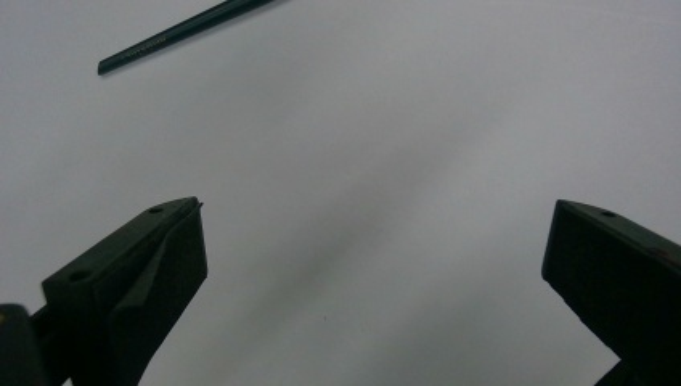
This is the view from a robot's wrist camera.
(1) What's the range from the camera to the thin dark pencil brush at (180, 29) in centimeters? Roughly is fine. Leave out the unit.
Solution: 17
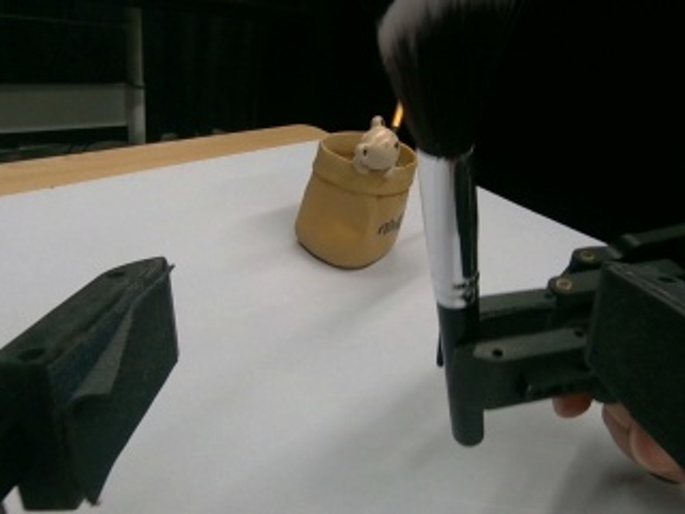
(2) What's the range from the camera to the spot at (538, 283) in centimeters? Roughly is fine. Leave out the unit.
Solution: 38
